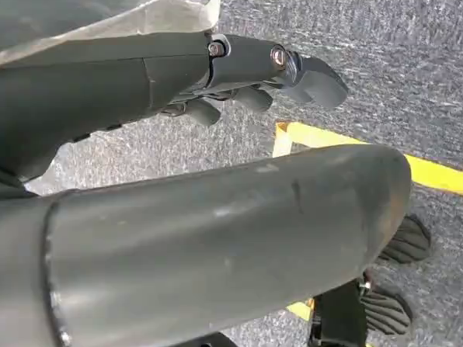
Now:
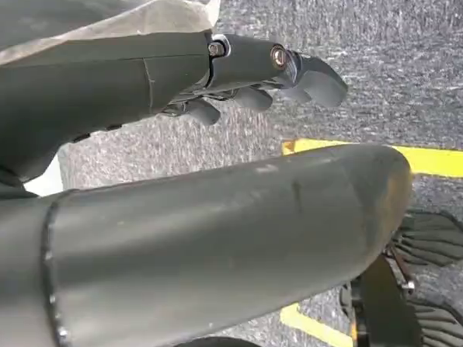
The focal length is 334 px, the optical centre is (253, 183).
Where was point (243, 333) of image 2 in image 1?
hidden
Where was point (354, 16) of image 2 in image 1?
[368, 10]
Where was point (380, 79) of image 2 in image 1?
[381, 80]
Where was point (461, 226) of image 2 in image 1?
[425, 231]
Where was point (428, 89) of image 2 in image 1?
[424, 100]
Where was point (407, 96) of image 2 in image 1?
[403, 102]
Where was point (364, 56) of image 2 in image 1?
[370, 53]
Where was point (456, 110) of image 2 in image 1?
[445, 126]
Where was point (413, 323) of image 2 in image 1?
[361, 322]
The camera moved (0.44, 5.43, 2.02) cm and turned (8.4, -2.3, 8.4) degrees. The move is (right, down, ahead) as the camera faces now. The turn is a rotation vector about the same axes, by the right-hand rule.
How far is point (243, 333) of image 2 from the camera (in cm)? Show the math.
In image 1: hidden, so can't triangulate
Depth ≈ 100.1 cm
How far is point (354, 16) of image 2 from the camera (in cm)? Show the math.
In image 1: (368, 10)
Lens distortion: small
Corrected for the turn = (368, 10) rotated by (-8.4, 2.3, -8.4) degrees = (353, 52)
Disparity in y = 52 - 16 = 36 px
Pixels from centre = 52 - 183 = -131 px
Depth = (focal length * move down - pixels from centre * move ahead) / disparity = (334 * 5.43 - (-131) * 2.02) / 36 = (1813.62 - (-264.62)) / 36 = 2078.24 / 36 = 57.7 cm
